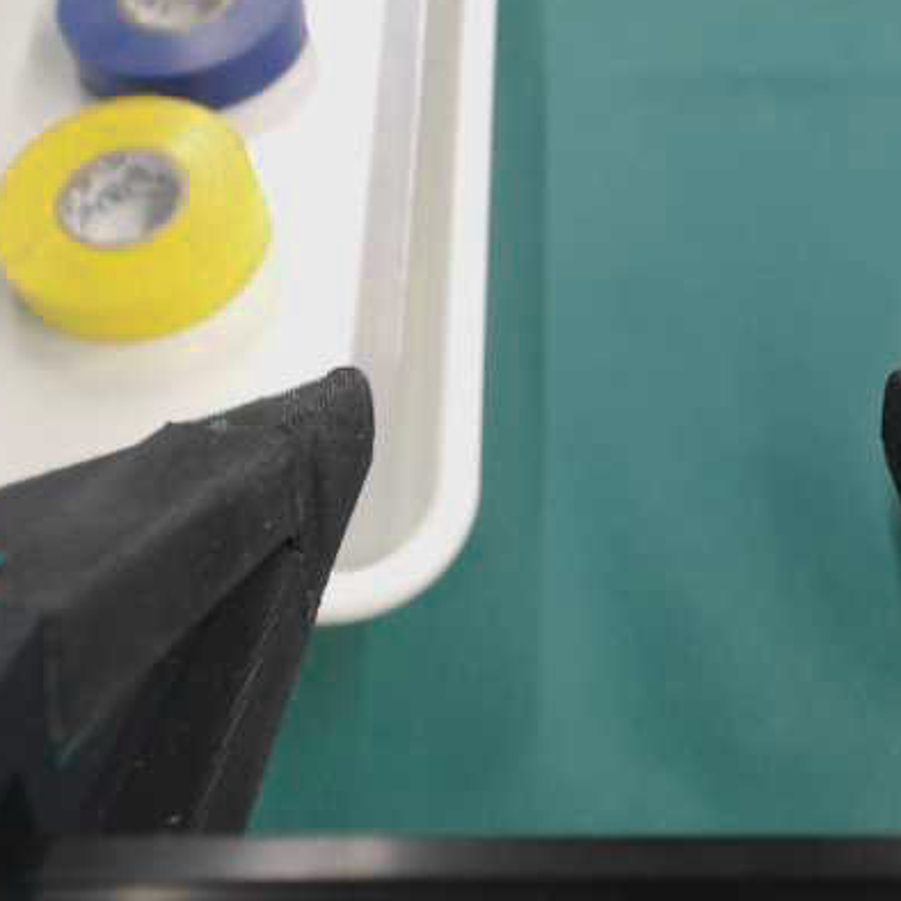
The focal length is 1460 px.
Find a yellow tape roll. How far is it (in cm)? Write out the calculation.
Location: (129, 216)
Edge pixels: (3, 272), (253, 171)
Apparent span = sqrt((253 - 3)**2 + (272 - 171)**2) = 270 px
Physical span ~ 7.3 cm
Depth = focal length * physical span / apparent span = 1460 * 7.3 / 270 = 39.5 cm
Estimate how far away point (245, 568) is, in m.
0.125
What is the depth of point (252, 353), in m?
0.403
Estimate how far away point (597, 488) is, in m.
0.379
